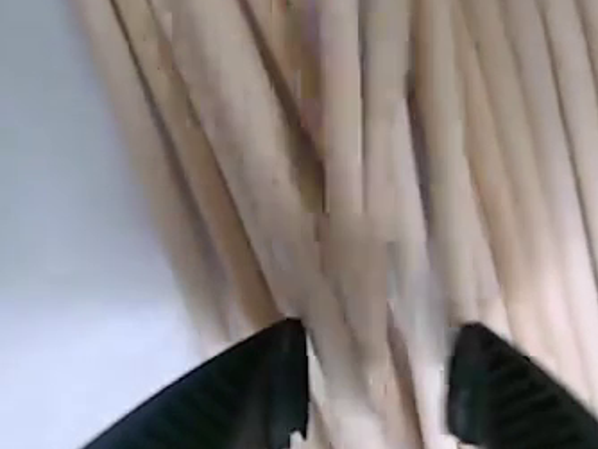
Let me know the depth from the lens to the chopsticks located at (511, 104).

It's 127 millimetres away.

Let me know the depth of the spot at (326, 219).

It's 128 millimetres away.

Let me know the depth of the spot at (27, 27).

It's 120 millimetres away.

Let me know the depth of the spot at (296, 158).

It's 126 millimetres away.

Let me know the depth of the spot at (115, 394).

It's 134 millimetres away.

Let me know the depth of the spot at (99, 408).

It's 134 millimetres away.

